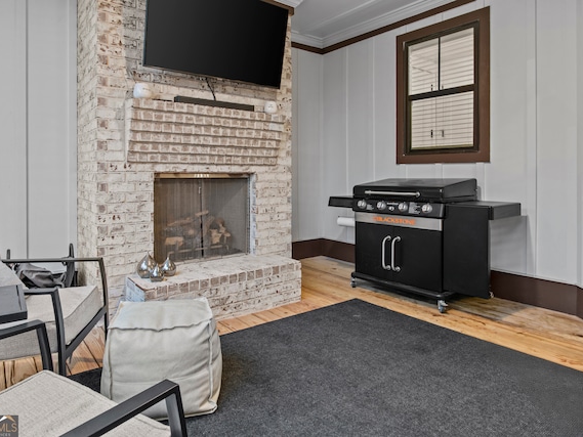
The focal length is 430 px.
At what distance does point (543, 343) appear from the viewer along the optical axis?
9.02ft

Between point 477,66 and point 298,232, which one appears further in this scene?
point 298,232

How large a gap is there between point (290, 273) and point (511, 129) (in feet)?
7.32

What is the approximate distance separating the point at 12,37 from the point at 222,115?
1.69 meters

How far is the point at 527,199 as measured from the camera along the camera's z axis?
3.56m

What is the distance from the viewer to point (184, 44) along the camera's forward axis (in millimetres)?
3279

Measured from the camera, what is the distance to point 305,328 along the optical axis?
2.97 metres

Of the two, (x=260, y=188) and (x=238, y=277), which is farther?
(x=260, y=188)

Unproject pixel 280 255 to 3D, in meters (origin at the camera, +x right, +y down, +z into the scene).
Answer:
(-0.11, 0.36, 4.10)

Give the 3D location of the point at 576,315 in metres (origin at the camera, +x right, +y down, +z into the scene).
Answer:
(2.15, 0.74, 3.27)

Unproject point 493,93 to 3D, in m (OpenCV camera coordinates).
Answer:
(1.75, -1.09, 3.75)

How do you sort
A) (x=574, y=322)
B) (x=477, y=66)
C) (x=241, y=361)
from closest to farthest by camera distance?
(x=241, y=361) < (x=574, y=322) < (x=477, y=66)

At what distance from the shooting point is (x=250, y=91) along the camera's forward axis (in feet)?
12.7

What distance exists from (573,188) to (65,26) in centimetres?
419

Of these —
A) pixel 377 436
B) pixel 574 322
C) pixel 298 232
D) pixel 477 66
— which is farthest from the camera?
pixel 298 232

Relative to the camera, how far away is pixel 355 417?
6.14ft

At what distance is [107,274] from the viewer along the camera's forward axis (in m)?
3.09

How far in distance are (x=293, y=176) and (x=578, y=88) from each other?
2967mm

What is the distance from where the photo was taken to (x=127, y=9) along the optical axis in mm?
3116

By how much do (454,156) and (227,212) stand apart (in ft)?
7.19

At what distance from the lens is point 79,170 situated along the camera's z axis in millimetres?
3456

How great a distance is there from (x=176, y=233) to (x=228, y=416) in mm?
1978

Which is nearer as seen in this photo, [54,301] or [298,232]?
[54,301]
